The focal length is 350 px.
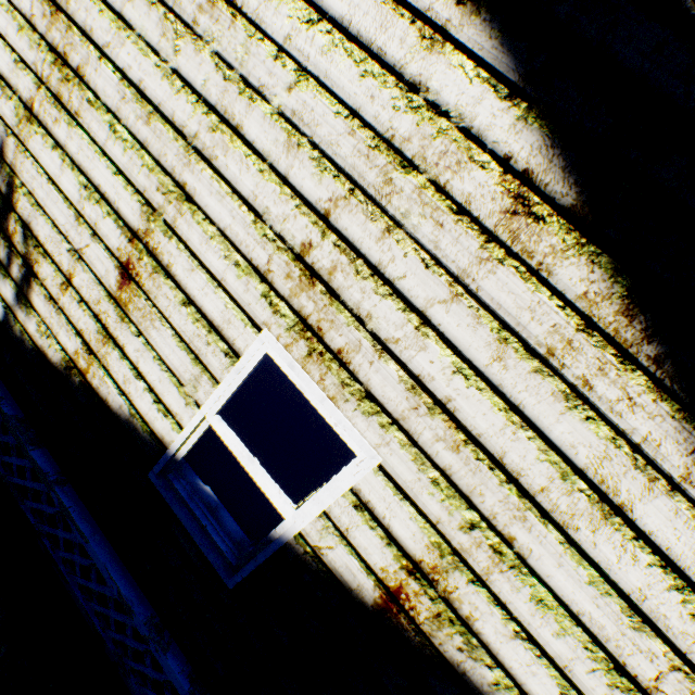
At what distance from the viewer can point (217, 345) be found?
2.29 metres

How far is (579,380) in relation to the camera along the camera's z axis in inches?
61.1

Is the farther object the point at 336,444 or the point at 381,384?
the point at 336,444

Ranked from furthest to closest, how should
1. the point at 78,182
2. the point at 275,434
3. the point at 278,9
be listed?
the point at 275,434 > the point at 78,182 > the point at 278,9

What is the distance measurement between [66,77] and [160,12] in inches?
37.6

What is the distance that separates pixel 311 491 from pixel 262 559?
2864 millimetres

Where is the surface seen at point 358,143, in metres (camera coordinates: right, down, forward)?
(0.06, -1.05, 1.80)

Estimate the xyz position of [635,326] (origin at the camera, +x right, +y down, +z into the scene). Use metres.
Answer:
(1.21, -0.09, 1.45)

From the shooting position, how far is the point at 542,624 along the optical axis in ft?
5.66

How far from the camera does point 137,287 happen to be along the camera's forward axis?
249 cm

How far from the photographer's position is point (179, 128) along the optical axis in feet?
7.23

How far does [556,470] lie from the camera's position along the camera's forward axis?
1626 millimetres

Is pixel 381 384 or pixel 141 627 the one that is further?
pixel 141 627

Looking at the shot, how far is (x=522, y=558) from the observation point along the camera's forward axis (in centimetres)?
173

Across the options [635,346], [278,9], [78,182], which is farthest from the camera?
[78,182]

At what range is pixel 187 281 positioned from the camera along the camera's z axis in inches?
91.3

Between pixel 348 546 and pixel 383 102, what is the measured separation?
2.45 metres

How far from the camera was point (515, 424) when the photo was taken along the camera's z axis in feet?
5.48

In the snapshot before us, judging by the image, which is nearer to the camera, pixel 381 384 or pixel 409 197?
pixel 409 197

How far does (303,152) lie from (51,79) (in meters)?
2.26

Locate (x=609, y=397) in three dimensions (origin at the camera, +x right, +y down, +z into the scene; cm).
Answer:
(114, 22, 152)

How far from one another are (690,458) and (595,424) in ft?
1.15

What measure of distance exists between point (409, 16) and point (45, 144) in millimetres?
2837
